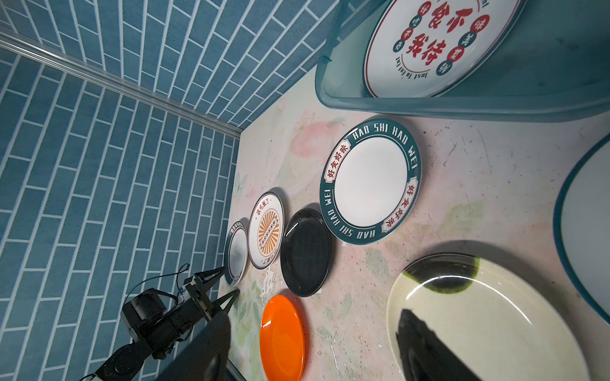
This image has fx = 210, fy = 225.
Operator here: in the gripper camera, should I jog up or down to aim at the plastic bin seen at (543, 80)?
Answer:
Up.
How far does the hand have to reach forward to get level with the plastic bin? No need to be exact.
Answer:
~17 centimetres.
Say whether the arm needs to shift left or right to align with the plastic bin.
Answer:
Right.
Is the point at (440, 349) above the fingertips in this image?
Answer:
No.
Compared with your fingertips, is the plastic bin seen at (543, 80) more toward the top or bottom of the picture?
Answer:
Top.
